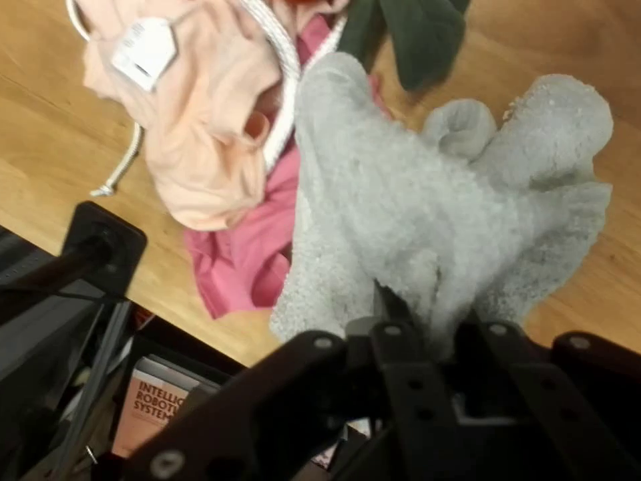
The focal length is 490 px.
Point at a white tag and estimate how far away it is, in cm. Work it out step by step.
Pixel: (143, 54)
Opposite edges: (124, 34), (169, 63)
Apparent size = √((169 − 124)² + (63 − 34)²) = 54 px
Actual size ≈ 3.8 cm
Distance from the camera = focal length × actual size / apparent size = 490 × 3.8 / 54 = 34.5 cm
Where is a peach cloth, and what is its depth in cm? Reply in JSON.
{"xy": [200, 117], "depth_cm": 37.1}
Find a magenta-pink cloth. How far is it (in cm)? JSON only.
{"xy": [242, 266], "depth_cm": 40.3}
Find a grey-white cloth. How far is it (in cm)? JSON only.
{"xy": [452, 212], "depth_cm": 13.9}
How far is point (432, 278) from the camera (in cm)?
14.5
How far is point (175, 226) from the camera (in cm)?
47.3
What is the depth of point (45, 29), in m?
0.430
